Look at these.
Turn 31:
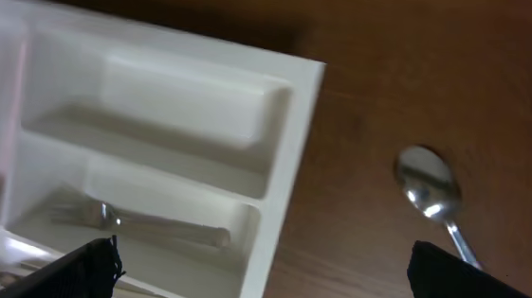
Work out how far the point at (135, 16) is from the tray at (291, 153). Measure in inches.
8.5 inches
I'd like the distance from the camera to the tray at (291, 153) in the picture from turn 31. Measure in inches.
9.3 inches
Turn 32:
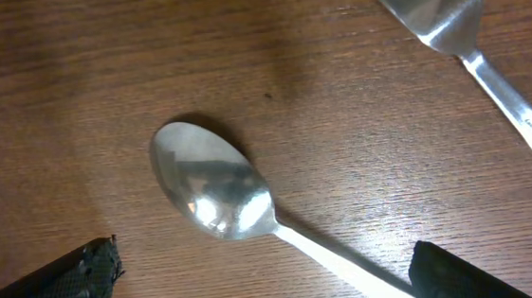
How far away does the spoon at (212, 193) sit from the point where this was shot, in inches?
5.7 inches
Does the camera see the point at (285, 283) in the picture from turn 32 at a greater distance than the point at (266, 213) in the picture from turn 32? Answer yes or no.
Yes
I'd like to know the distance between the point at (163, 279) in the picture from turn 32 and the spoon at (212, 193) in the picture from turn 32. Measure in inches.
2.5 inches
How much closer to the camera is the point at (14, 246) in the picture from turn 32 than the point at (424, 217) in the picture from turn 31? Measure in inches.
4.3 inches
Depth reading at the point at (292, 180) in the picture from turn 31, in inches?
9.4 inches
